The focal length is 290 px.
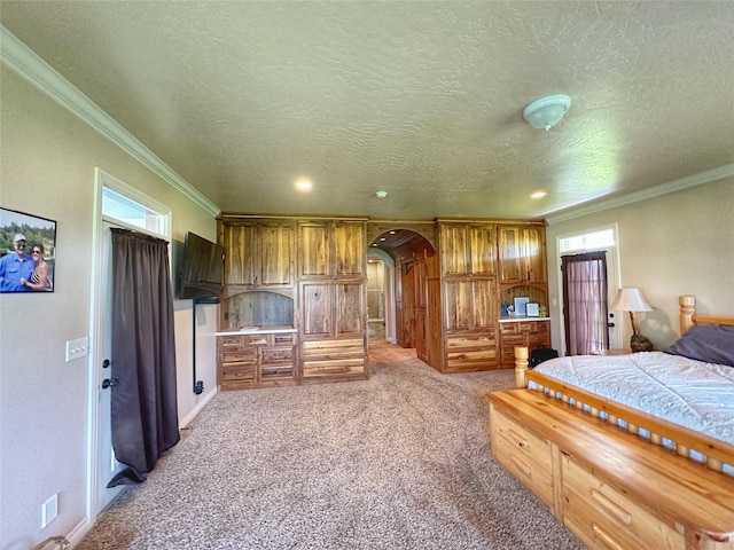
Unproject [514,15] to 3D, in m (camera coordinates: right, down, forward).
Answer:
(0.59, -1.05, 1.18)

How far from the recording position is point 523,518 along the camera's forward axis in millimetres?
1766

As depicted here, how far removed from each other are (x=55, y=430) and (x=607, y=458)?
2.92 metres

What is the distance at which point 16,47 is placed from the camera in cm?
128

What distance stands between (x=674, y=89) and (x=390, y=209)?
296 centimetres

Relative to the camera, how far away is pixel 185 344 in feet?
10.3

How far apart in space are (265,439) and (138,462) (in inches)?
40.5

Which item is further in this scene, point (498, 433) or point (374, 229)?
point (374, 229)

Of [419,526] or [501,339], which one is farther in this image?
[501,339]

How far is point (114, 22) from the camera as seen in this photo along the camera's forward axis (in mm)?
1182

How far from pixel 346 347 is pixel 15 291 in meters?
3.59

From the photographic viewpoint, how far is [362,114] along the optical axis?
1.84 m

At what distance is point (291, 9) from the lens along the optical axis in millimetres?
1136

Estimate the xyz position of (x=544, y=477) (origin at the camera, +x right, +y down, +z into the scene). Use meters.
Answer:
(1.14, 1.30, 1.88)

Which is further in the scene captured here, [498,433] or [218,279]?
[218,279]

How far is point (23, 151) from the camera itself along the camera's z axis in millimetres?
1367

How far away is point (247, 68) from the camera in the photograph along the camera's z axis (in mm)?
1441

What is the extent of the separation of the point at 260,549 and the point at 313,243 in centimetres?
356

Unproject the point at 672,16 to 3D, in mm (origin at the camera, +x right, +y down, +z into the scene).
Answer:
(1247, -1055, 1189)

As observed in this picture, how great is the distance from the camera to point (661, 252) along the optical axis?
349cm

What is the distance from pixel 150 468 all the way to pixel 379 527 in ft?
5.54

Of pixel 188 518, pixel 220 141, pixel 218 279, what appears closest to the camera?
pixel 188 518

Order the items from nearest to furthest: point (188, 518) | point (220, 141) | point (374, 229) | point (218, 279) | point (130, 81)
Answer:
point (130, 81) → point (188, 518) → point (220, 141) → point (218, 279) → point (374, 229)
